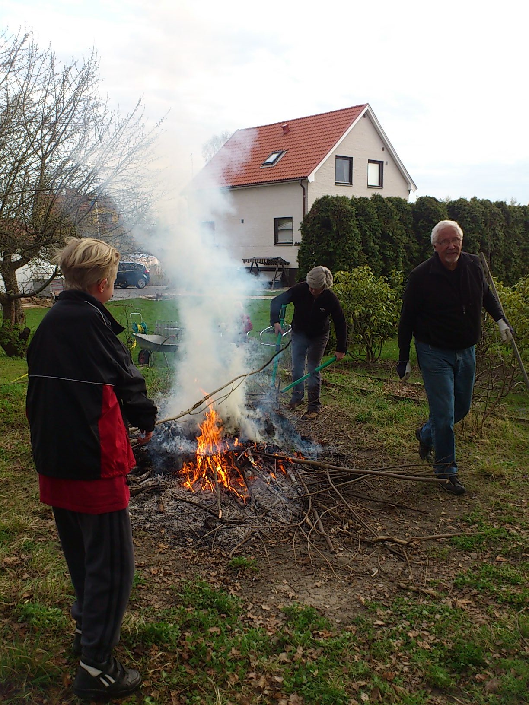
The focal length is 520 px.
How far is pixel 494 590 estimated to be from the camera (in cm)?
317

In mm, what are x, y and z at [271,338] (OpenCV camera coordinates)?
(144, -301, 11180)

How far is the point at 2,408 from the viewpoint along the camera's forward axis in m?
6.64

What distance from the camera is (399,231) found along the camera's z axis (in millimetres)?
13711

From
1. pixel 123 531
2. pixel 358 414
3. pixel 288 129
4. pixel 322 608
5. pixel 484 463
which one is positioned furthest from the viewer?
pixel 288 129

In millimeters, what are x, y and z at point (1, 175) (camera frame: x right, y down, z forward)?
(-3838, -2583, 7609)

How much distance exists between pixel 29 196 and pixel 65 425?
6948mm

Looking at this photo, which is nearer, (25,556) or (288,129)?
(25,556)

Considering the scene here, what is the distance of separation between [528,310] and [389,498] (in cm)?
388

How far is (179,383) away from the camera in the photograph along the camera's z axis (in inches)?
228

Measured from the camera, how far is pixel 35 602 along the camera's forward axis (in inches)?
118

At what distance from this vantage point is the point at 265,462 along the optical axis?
4777 mm

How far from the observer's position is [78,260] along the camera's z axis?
2.28m

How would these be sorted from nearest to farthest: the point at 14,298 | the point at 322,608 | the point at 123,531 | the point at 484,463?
the point at 123,531 → the point at 322,608 → the point at 484,463 → the point at 14,298

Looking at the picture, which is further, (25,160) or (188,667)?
(25,160)

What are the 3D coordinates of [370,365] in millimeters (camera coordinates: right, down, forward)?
(1946, 243, 9602)

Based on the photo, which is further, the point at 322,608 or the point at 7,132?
the point at 7,132

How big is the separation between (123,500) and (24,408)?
5.33m

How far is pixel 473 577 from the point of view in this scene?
130 inches

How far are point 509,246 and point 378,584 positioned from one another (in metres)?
17.6

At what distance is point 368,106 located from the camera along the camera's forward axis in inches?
939

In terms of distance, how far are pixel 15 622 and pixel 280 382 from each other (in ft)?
16.9

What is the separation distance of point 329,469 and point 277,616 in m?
1.81
